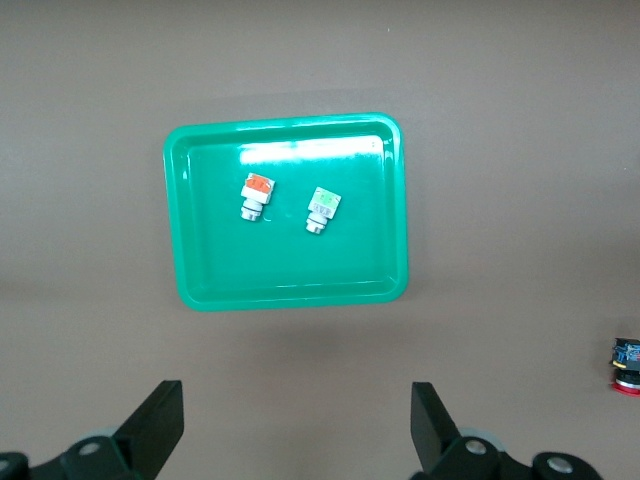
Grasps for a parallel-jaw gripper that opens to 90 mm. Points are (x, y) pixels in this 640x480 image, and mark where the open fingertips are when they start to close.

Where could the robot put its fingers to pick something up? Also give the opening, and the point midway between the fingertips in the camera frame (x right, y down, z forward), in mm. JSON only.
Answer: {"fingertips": [[303, 203], [339, 219]], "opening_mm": 56, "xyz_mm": [-3, -48, 560]}

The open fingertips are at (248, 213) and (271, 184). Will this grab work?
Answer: No

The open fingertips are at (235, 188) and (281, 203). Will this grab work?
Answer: Yes

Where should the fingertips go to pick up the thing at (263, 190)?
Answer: [[238, 191], [276, 205]]

